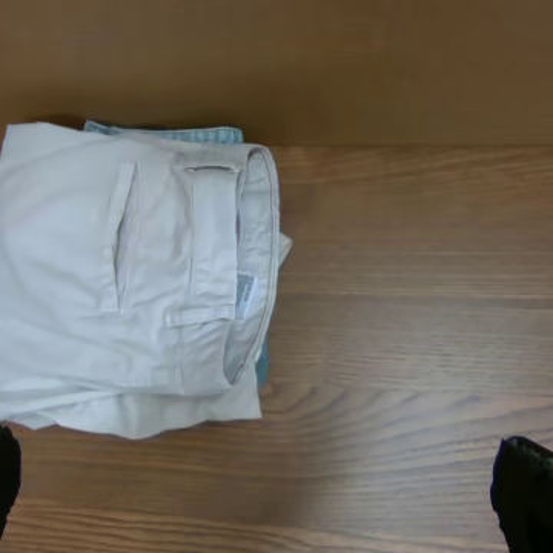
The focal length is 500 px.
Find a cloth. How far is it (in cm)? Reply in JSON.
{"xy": [129, 277], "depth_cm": 42.0}
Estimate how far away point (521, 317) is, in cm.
46.3
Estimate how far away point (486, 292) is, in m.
0.474
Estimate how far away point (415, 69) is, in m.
0.398
